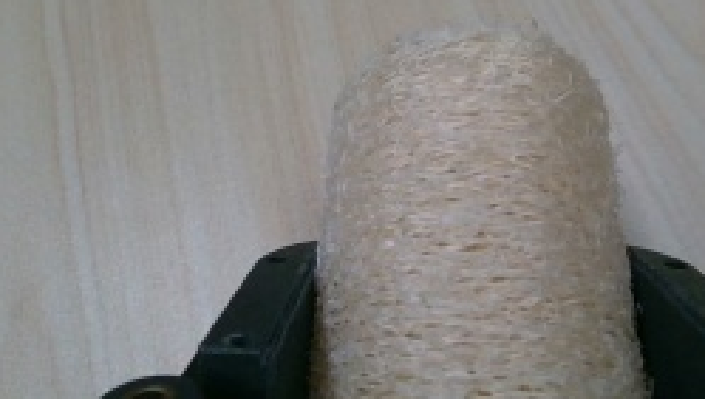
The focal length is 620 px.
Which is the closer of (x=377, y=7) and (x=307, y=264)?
(x=307, y=264)

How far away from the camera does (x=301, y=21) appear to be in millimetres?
164

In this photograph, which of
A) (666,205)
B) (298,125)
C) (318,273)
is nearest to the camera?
(318,273)

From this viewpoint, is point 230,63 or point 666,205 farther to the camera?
point 230,63

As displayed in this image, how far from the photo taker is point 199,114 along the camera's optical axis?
15.5 centimetres

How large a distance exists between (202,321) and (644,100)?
111mm

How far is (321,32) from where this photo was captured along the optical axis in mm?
161

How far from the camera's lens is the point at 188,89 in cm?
15.9

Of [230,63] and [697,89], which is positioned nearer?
[697,89]

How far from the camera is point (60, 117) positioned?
160mm

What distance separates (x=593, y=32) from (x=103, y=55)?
12.4cm

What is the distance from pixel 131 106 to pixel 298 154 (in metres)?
0.04

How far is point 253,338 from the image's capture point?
0.225 ft

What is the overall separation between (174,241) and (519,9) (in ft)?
0.33

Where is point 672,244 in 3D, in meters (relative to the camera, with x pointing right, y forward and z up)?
(0.068, 0.124, -0.009)

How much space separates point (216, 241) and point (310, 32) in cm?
6.0

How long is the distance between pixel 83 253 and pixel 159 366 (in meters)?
0.03

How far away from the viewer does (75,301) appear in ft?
0.45

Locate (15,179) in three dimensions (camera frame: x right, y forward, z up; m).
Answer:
(-0.079, 0.154, 0.004)

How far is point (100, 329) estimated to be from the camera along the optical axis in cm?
13.4

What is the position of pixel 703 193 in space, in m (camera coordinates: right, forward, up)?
(0.077, 0.128, 0.001)

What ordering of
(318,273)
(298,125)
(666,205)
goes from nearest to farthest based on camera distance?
(318,273)
(666,205)
(298,125)

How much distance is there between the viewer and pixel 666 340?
7.2 centimetres
